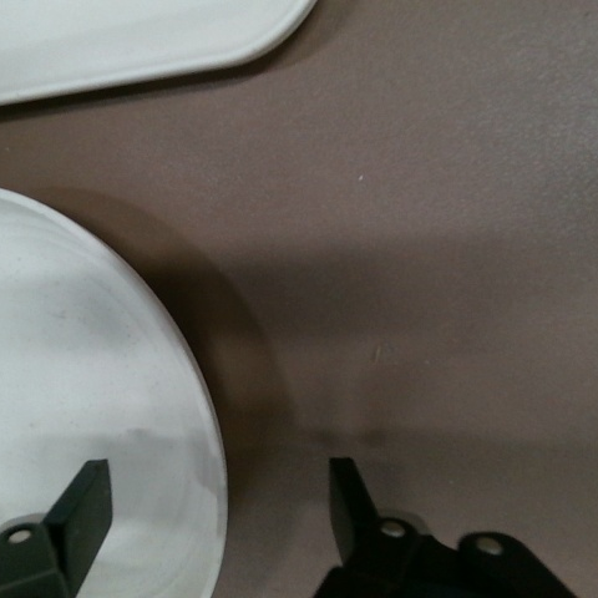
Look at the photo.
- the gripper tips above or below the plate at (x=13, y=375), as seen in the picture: below
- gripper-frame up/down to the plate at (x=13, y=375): up 23 mm
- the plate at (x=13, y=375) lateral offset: left 90 mm
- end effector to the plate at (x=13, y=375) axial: 45 mm
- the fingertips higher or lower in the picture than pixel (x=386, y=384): lower
